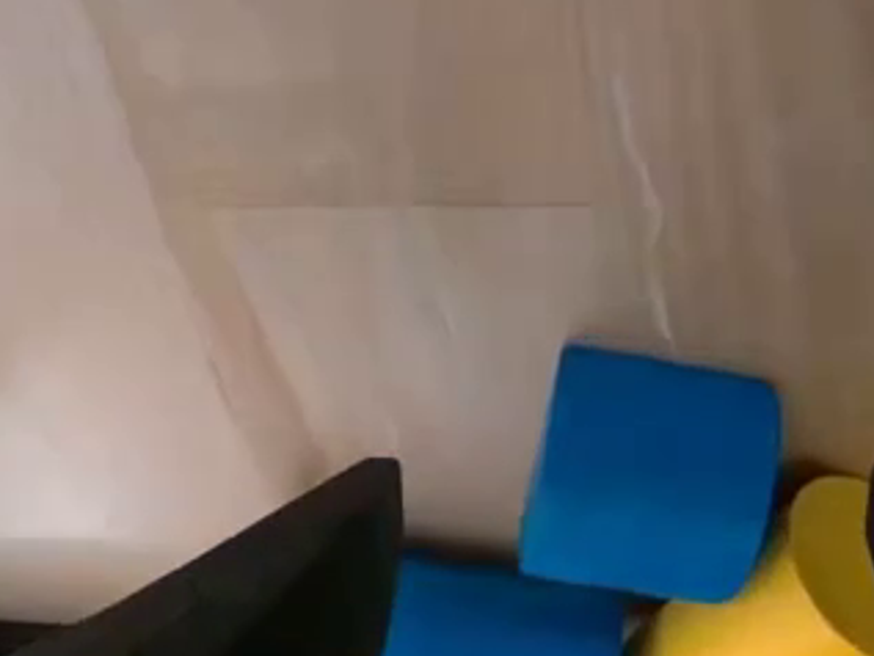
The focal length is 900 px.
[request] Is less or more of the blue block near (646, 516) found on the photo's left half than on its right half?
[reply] less
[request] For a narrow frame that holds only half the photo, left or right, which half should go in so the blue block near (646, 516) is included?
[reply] right
